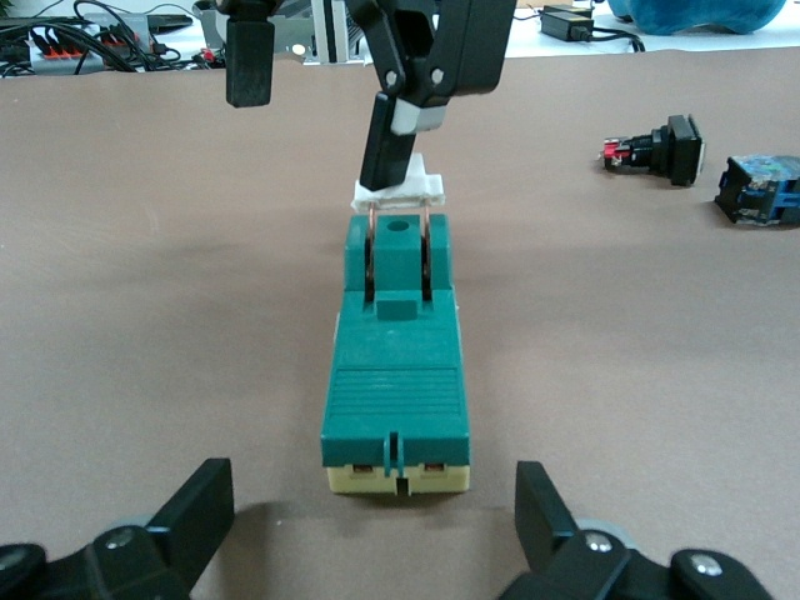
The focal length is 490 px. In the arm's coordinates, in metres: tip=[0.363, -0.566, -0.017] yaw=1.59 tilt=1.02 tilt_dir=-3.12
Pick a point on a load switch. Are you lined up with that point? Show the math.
Load switch: at (398, 376)
Going straight down, the gripper lands at: (373, 488)
Offset right in the picture ≈ 0.009 m
Offset up in the picture ≈ 0.013 m
Picture right, in the arm's axes = (cos(yaw), sin(yaw)) = (cos(1.59), sin(1.59)) = (-0.019, 1.000)
Picture up, in the arm's axes = (-sin(yaw), cos(yaw)) = (-1.000, -0.019)
Move = offset right · picture right + offset up · picture up = 0.009 · (-0.019, 1.000) + 0.013 · (-1.000, -0.019) = (-0.013, 0.009) m
Target = tip + move = (0.363, -0.566) + (-0.013, 0.009) = (0.350, -0.557) m
Distance to move = √((-0.013)² + 0.009²) = 0.016 m
Lined up (within 0.02 m)? 0.016 < 0.02, so yes
